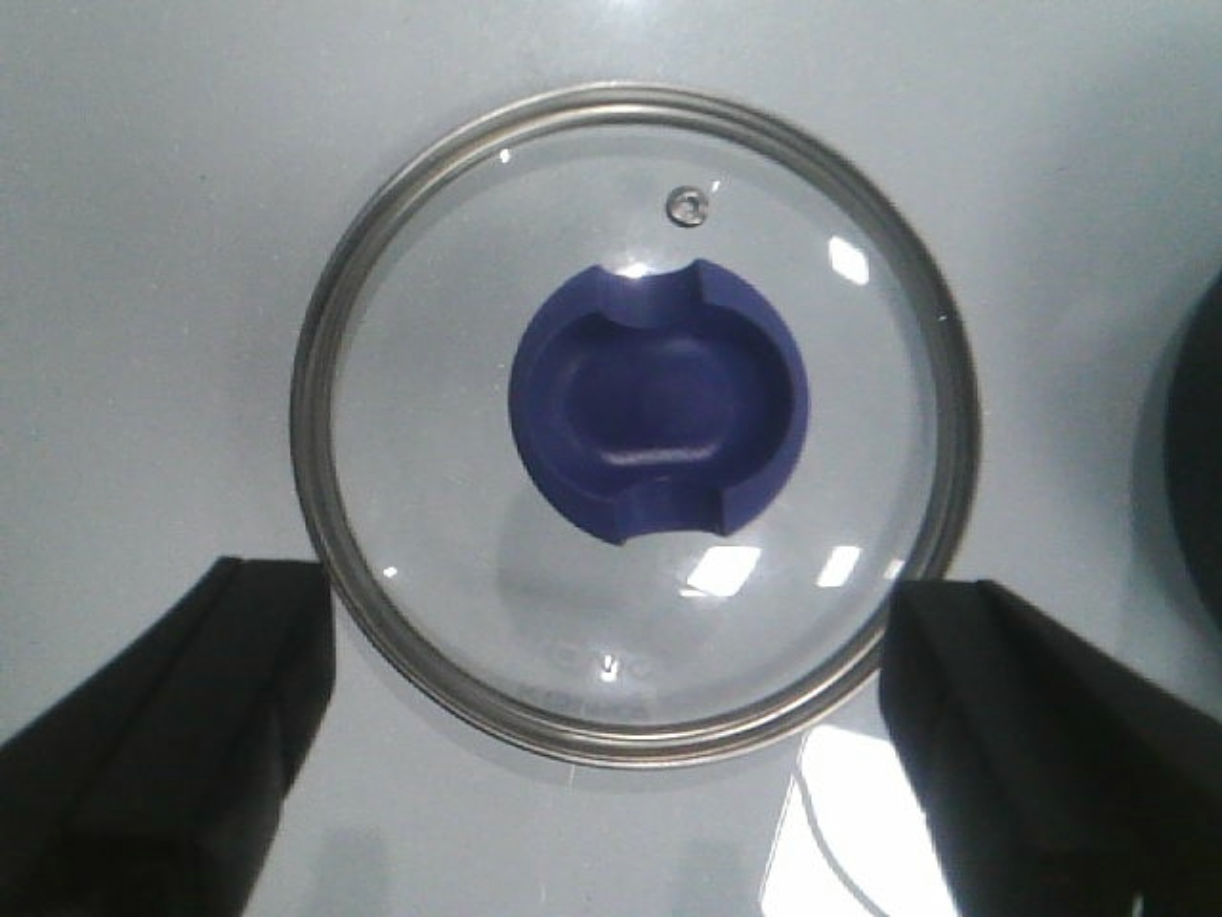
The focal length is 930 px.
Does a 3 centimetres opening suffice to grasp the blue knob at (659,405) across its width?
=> No.
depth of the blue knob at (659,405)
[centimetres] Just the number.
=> 20
